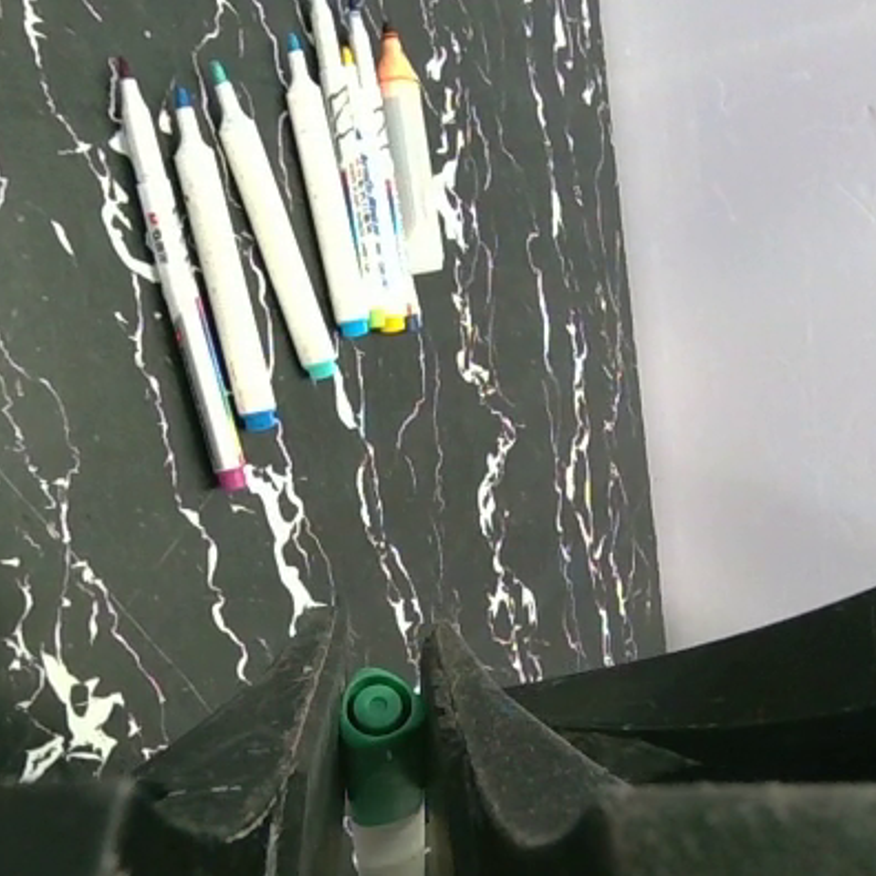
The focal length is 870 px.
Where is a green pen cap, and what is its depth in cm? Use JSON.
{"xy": [383, 715], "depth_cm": 12.2}
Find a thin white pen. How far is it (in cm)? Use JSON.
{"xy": [153, 186], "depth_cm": 26.3}
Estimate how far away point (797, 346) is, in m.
0.603
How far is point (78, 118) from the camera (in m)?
0.250
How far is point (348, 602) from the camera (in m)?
0.356
